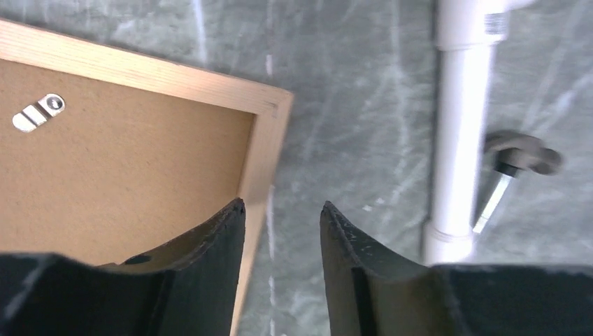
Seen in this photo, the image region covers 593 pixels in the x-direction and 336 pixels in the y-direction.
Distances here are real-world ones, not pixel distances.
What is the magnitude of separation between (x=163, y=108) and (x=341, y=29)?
0.339 ft

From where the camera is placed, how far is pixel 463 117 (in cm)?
17.9

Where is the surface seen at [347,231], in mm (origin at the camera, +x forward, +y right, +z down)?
(101, 17, 21)

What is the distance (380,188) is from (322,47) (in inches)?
4.03

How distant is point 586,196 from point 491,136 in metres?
0.151

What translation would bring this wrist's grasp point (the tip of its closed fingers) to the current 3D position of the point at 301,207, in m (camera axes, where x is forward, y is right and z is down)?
(0.049, 0.010, 0.007)

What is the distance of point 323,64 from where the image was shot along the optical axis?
17.0cm

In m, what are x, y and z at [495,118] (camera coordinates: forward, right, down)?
(0.218, 0.146, -0.037)

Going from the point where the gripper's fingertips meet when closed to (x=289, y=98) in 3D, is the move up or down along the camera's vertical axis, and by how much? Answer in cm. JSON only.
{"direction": "up", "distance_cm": 5.3}

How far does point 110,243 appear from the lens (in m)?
0.161

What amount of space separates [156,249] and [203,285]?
0.069 ft

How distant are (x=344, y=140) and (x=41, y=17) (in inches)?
6.32

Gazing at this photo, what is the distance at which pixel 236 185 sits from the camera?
0.560 ft

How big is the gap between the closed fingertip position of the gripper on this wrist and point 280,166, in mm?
40

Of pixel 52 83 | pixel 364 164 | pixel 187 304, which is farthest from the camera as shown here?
pixel 364 164

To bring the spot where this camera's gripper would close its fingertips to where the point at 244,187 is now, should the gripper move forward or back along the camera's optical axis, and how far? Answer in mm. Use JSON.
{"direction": "forward", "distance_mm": 20}

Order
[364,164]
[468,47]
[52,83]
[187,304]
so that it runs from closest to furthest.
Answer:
[187,304]
[52,83]
[468,47]
[364,164]

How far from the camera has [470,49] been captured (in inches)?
6.35

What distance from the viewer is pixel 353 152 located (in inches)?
7.66

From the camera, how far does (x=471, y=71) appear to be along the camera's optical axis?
0.548 ft

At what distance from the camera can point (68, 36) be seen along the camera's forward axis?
12.1 cm

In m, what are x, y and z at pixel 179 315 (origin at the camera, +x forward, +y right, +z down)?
(0.062, -0.024, 0.030)

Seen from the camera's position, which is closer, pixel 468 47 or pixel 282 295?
pixel 468 47

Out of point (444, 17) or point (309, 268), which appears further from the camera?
point (309, 268)

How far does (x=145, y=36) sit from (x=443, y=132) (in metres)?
0.176

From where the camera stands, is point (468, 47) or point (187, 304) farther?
point (468, 47)

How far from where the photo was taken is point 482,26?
0.154m
